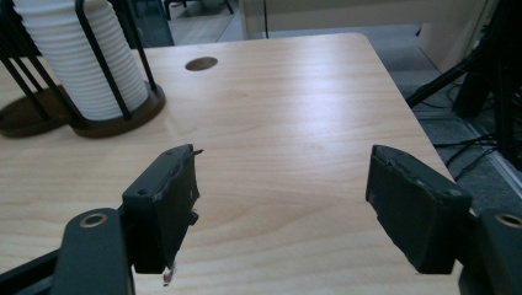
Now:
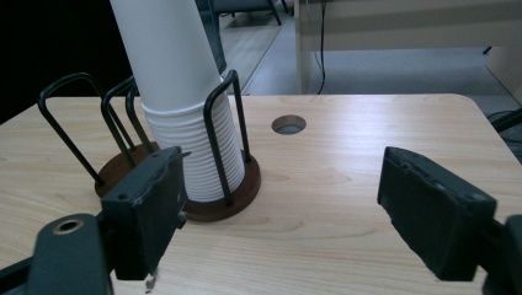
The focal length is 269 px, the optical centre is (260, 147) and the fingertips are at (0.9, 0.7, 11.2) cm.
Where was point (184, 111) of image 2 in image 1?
[54, 9]
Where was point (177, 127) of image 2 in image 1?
[52, 27]
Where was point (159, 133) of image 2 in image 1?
[38, 37]
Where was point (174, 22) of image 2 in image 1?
out of view
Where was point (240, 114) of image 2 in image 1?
[138, 44]
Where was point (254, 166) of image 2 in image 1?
[159, 92]
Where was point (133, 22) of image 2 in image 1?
out of view
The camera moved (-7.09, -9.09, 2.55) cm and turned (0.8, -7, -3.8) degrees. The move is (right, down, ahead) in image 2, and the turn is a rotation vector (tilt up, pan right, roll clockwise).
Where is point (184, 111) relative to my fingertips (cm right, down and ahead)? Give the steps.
Match in image 1: (54, 9)
Lens distortion: small
With the camera's turn undone = (54, 9) rotated by (-0.8, 7, 3.8) degrees = (111, 13)
Parallax in y = 13 − 111 = -98 px
Pixels from centre = 13 − 147 = -134 px
Depth = (focal length × move down − pixels from centre × move ahead) / parallax = (269 × (-9.09) − (-134) × 2.55) / (-98) = (-2445.21 − (-341.7)) / (-98) = -2103.51 / (-98) = 21.5 cm
Right of the camera = (x − centre x) × depth / focal length = (184 − 260) × 21.5 / 269 = -6.1 cm
Down from the camera = (y − centre y) × depth / focal length = (111 − 147) × 21.5 / 269 = -2.9 cm
Offset = (right, down, depth) − fingertips = (-6.1, -2.9, 21.5) − (0.9, 0.7, 11.2) = (-7.0, -3.6, 10.3) cm
Would closing now pinch that exact spot? no
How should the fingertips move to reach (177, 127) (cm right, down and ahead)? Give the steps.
Match in image 1: (52, 27)
Lens distortion: small
With the camera's turn undone = (52, 27) rotated by (-0.8, 7, 3.8) degrees = (109, 29)
Parallax in y = 29 − 127 = -98 px
Pixels from centre = 29 − 147 = -118 px
Depth = (focal length × move down − pixels from centre × move ahead) / parallax = (269 × (-9.09) − (-118) × 2.55) / (-98) = (-2445.21 − (-300.9)) / (-98) = -2144.31 / (-98) = 21.9 cm
Right of the camera = (x − centre x) × depth / focal length = (177 − 260) × 21.9 / 269 = -6.8 cm
Down from the camera = (y − centre y) × depth / focal length = (127 − 147) × 21.9 / 269 = -1.6 cm
Offset = (right, down, depth) − fingertips = (-6.8, -1.6, 21.9) − (0.9, 0.7, 11.2) = (-7.7, -2.3, 10.7) cm
Would closing now pinch that exact spot? no
